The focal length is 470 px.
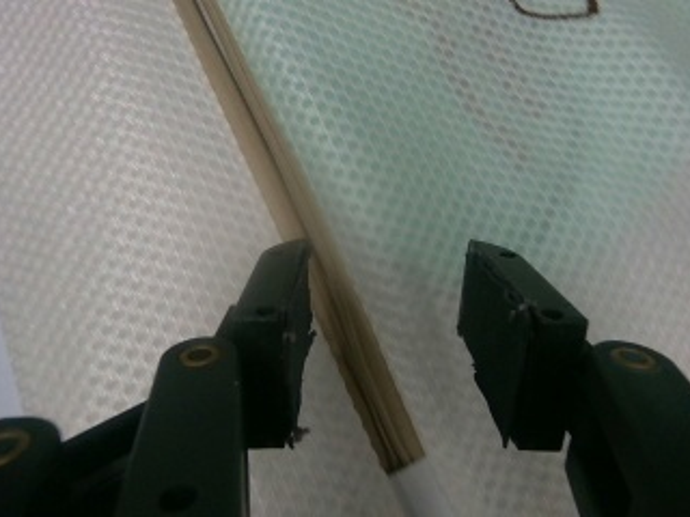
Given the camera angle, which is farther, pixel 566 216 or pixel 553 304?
pixel 566 216

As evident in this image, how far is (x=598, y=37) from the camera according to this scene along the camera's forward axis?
159mm

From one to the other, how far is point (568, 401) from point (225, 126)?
4.79 inches

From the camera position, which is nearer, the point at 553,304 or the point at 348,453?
the point at 553,304

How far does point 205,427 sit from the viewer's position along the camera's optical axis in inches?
2.13

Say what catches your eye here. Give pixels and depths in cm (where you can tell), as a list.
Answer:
- tan zipper [337, 291]: 12.9 cm
- mesh [531, 162]

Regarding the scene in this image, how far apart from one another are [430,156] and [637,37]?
8.6cm

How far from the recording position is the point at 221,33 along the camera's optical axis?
0.498 ft

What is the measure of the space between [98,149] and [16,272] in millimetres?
43

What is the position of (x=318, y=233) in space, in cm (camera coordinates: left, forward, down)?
(0.8, 13.7, -0.7)

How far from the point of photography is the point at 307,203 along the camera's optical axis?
0.458ft

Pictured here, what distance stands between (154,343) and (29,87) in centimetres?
9.5

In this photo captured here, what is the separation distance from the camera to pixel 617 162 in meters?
0.152

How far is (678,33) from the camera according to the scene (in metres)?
0.166

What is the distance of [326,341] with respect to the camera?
127 mm

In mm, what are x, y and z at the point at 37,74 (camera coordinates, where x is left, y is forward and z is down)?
(99, 149, -60)

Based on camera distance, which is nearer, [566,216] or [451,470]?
[451,470]

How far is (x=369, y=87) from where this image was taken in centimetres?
15.2
